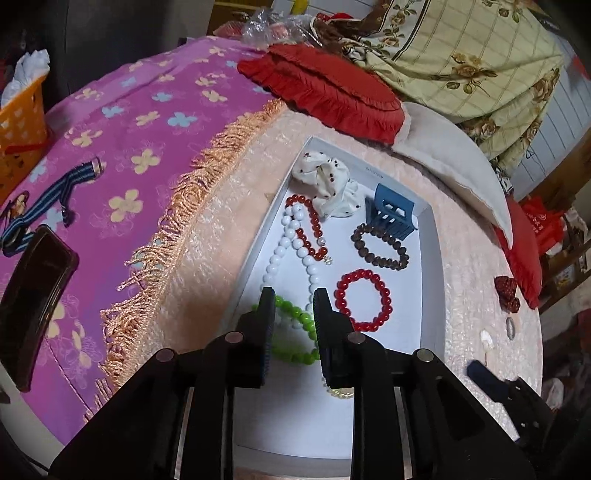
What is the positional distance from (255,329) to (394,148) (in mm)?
422

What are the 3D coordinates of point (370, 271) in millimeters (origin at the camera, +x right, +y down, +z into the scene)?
(79, 31, 222)

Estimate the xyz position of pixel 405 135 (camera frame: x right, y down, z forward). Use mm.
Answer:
(232, -216, 389)

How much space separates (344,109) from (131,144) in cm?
33.9

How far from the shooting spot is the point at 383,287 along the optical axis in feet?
0.717

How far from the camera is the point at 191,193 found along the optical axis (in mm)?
211

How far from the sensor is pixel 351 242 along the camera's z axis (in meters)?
0.241

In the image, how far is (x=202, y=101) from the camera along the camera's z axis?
301 mm

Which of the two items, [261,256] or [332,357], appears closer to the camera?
[332,357]

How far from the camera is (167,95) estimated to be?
0.284 metres

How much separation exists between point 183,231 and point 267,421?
175 millimetres

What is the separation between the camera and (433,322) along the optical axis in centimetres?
20.9

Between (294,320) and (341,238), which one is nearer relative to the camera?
(294,320)

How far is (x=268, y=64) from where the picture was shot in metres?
0.378

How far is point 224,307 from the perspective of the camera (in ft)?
0.557

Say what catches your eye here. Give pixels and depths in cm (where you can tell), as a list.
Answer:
- red bracelet (364, 304)
- white box (430, 265): 25.5 cm
- white bead necklace (286, 244)
- brown bracelet (380, 247)
- orange basket (20, 126)
- green bead bracelet (301, 324)

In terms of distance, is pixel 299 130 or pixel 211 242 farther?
pixel 299 130

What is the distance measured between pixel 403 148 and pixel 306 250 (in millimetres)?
327
